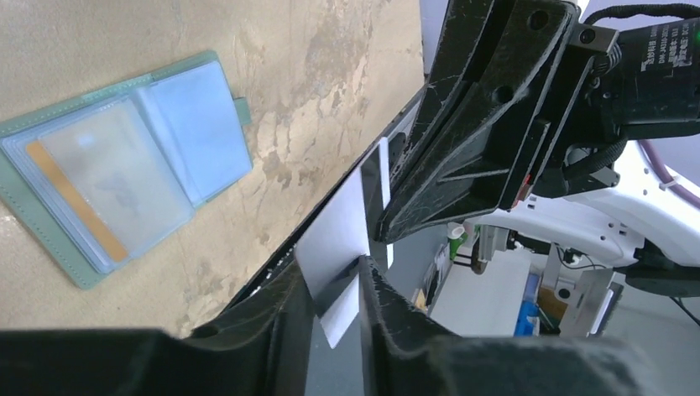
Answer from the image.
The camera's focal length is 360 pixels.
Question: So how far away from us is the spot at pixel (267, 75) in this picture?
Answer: I'd say 33.0cm.

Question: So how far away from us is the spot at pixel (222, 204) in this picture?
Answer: I'd say 31.4cm.

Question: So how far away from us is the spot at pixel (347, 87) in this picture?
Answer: I'd say 44.5cm.

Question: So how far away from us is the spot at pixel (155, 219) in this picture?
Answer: I'd say 24.9cm.

